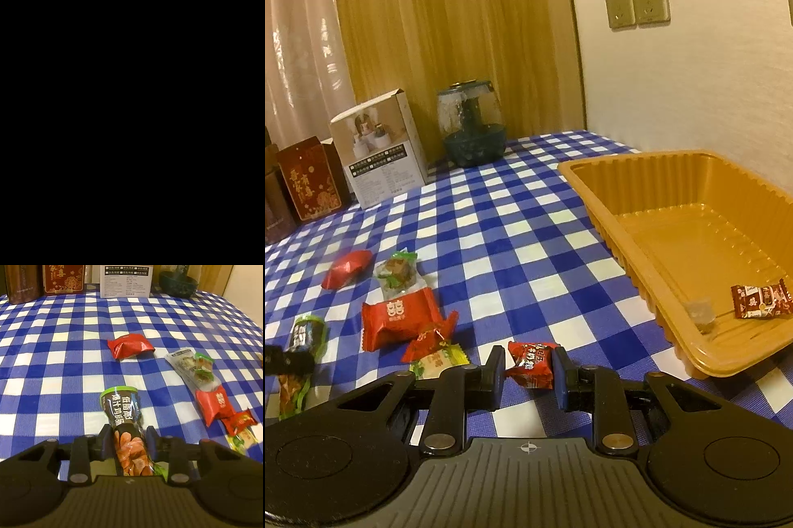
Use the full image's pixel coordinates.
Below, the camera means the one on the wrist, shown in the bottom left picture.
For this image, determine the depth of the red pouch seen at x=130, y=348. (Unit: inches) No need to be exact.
around 10 in
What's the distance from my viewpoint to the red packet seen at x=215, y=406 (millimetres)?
around 183 mm
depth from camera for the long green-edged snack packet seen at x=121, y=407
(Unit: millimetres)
around 170 mm
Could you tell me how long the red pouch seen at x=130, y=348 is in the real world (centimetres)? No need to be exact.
around 6 cm
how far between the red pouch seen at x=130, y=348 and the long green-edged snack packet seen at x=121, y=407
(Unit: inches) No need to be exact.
around 4 in
